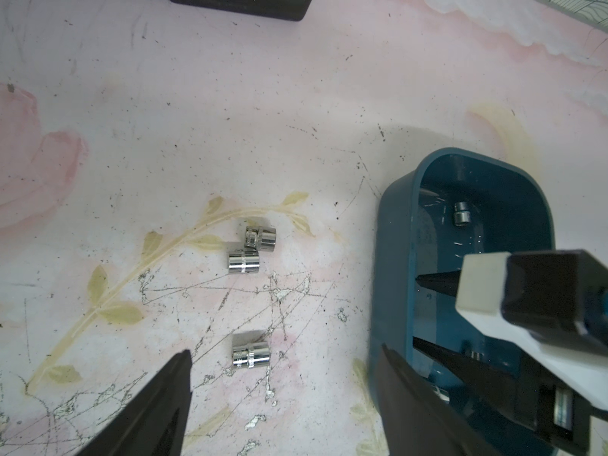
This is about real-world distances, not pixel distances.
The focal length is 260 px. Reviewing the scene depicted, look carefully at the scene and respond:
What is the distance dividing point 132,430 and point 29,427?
0.625 feet

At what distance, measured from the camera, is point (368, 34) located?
298mm

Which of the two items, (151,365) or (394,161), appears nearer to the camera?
(151,365)

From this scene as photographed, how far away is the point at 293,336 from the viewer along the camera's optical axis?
0.231 m

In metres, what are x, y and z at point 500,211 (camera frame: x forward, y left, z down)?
(0.296, -0.213, -0.018)

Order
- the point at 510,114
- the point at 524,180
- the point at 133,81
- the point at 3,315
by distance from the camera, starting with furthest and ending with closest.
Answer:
the point at 510,114 → the point at 524,180 → the point at 133,81 → the point at 3,315

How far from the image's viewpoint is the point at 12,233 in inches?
6.52

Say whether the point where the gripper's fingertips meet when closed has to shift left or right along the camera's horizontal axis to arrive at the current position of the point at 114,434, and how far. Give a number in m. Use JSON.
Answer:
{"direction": "left", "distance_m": 0.038}

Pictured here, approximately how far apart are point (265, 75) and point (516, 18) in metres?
0.419

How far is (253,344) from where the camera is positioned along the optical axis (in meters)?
0.208

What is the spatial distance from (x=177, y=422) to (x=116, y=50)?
0.260m

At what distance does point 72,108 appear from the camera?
18.6 centimetres

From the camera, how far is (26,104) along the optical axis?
175 mm

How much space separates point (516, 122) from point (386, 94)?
0.696 feet

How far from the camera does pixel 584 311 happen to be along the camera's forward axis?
4.40 inches

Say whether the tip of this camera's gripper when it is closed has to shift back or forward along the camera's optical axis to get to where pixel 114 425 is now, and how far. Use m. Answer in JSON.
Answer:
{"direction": "back", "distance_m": 0.035}

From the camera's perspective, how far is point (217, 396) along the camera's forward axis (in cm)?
20.3

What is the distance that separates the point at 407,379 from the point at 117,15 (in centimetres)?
31.2

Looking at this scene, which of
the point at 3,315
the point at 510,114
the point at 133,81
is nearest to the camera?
the point at 3,315

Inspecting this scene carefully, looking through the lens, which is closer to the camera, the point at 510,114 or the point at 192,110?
the point at 192,110

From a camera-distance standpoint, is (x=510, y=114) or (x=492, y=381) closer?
(x=492, y=381)

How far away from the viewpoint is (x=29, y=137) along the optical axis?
17.4 centimetres

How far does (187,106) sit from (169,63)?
4.0cm

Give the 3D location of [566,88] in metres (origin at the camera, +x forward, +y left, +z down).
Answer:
(0.425, -0.406, -0.203)

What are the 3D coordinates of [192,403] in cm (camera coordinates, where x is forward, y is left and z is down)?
(19.6, 8.8, 12.8)

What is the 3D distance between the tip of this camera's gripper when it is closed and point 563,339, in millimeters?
110

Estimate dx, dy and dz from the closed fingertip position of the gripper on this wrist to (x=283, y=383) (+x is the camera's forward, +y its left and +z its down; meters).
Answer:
(0.127, 0.012, 0.077)
